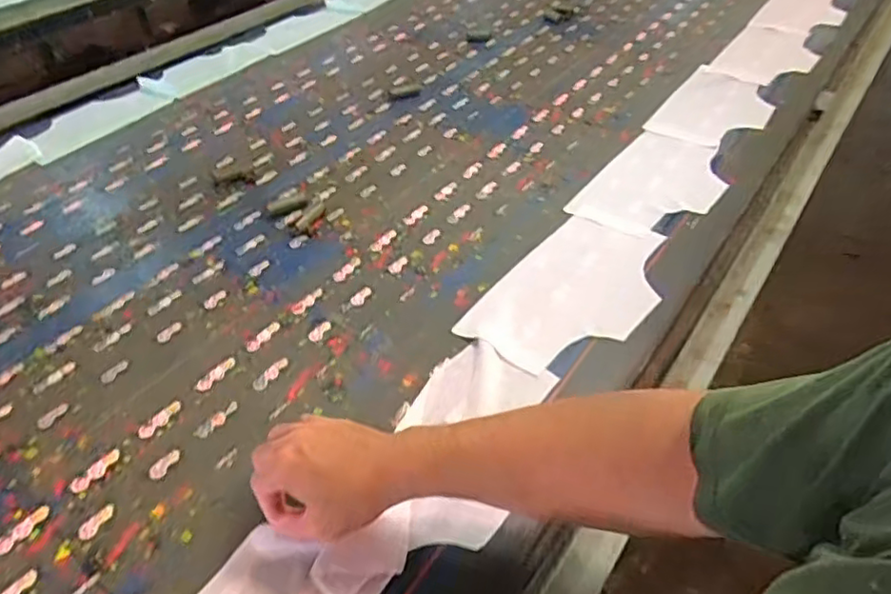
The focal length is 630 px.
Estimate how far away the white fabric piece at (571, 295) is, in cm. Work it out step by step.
Endpoints: (514, 365), (655, 234)
Actual size ≈ 24.5 cm
Size in the image = sqrt((655 - 514)^2 + (365 - 234)^2) = 192 px
Depth = focal length * actual size / size in the image = 630 * 24.5 / 192 = 80.4 cm
